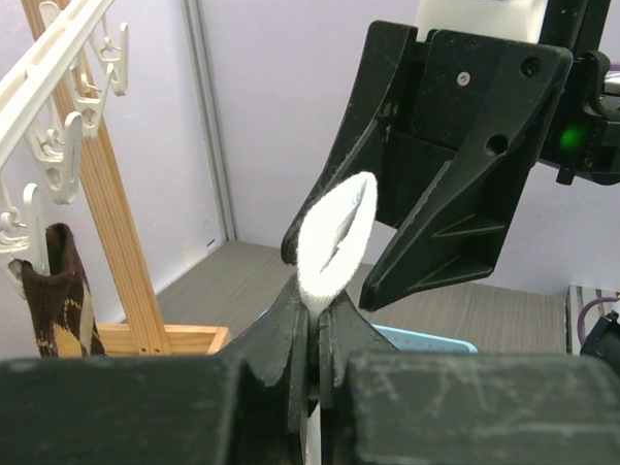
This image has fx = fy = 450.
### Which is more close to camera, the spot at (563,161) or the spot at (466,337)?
the spot at (563,161)

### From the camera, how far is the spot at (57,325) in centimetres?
about 21.1 cm

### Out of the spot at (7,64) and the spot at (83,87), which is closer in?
the spot at (83,87)

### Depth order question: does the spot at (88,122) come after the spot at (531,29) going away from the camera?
yes

